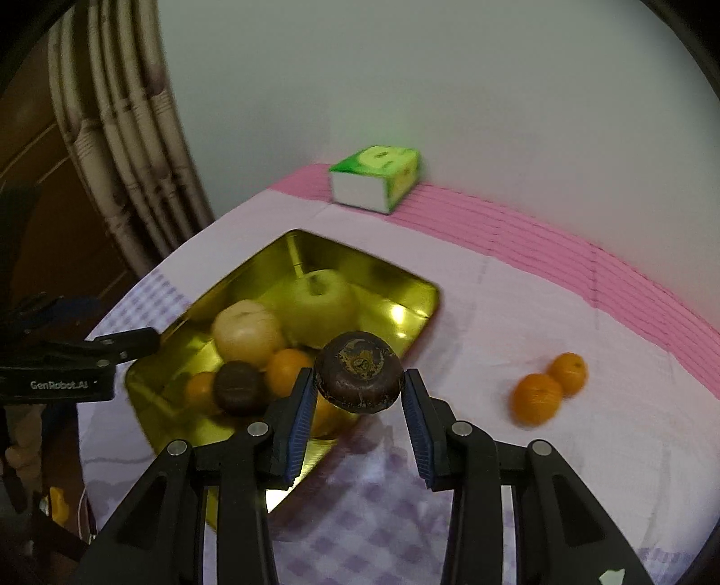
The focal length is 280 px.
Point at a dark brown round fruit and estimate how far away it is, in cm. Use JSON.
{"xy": [358, 378], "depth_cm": 10.6}
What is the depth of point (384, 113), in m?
0.382
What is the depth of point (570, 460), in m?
0.145
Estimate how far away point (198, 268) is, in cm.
33.0
